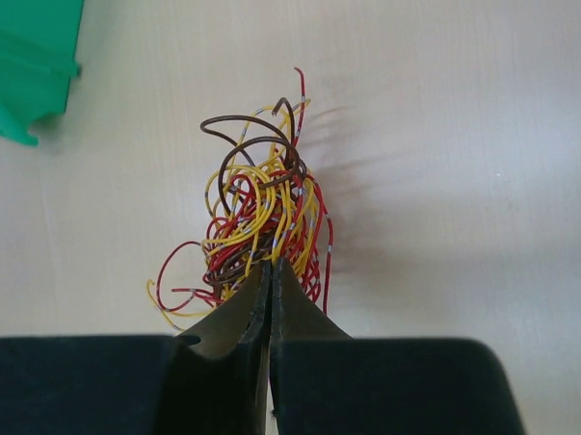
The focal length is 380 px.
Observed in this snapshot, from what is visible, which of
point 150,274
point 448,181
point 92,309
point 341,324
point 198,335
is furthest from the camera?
point 92,309

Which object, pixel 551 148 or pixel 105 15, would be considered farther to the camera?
pixel 105 15

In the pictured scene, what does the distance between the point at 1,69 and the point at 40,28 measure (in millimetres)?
38

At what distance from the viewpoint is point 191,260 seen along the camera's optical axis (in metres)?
0.24

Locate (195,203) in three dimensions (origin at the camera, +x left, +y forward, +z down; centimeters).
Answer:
(5.9, 23.5, -0.9)

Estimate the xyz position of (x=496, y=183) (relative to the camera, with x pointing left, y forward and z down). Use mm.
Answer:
(-96, 177, -16)

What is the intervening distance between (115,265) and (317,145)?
0.16 metres

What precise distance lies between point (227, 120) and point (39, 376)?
20.6cm

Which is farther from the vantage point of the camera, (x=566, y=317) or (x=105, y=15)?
(x=105, y=15)

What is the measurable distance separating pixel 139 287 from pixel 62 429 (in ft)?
0.80

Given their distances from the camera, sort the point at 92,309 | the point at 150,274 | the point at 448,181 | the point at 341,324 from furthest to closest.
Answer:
the point at 92,309 → the point at 150,274 → the point at 341,324 → the point at 448,181

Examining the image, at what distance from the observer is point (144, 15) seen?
0.797 feet

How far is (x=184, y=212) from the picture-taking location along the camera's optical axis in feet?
0.78

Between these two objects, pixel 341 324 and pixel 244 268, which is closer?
pixel 244 268

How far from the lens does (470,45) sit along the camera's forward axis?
178mm

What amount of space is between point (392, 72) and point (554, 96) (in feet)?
0.24

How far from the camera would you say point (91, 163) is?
0.26 meters

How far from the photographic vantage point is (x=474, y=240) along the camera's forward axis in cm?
18.1

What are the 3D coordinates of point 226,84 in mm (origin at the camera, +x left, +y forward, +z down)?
(37, 224, -79)

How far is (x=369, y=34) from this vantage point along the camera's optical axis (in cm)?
19.4

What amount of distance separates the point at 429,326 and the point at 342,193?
0.264 feet

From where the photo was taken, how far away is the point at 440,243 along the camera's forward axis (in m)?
0.19

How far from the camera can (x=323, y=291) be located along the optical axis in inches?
8.25
